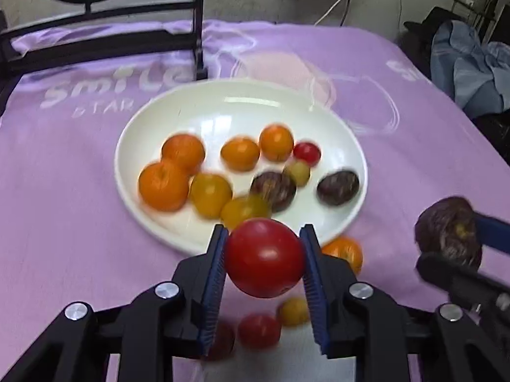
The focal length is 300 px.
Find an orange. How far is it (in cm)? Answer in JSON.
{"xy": [164, 181], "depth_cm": 24.3}
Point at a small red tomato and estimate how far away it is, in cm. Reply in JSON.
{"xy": [257, 329], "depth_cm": 18.8}
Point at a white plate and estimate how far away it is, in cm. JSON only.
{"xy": [219, 110], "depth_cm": 37.4}
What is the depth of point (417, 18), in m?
1.20
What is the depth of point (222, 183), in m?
0.26
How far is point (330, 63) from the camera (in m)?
0.50
